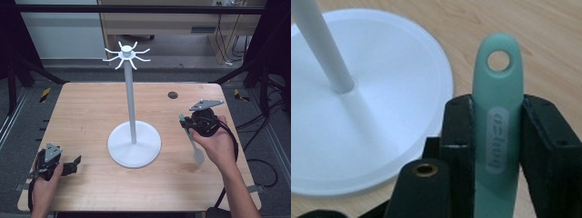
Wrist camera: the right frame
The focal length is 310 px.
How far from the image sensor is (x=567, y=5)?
37.0cm

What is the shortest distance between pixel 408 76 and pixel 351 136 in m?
0.079

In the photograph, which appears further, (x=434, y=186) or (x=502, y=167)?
(x=502, y=167)

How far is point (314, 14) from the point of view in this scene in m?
0.222

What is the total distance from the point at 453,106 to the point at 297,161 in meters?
0.214

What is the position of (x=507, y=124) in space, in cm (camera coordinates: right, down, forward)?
(2.3, 0.5, 10.0)

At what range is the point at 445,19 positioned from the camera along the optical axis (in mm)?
362

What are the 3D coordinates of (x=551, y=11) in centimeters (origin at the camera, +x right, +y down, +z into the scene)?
(14.1, -11.9, 36.4)

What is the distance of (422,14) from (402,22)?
0.032 meters

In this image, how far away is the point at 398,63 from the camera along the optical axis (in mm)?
319

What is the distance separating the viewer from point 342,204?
0.263 metres

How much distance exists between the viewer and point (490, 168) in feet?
0.360

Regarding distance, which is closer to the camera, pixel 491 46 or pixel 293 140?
pixel 491 46

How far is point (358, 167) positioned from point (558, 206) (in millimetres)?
214

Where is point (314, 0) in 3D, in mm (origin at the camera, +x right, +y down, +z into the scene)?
(-82, -74, 218)

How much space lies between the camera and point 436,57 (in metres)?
0.321

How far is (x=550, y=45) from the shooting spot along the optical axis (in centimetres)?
33.9

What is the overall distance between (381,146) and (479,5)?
0.695 feet

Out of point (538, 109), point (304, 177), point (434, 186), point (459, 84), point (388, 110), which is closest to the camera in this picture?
point (434, 186)

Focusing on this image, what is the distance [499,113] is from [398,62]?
235 millimetres

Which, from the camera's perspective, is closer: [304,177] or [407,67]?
[304,177]

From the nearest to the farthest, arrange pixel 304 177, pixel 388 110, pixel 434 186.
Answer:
pixel 434 186
pixel 304 177
pixel 388 110

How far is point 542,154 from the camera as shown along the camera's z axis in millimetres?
78
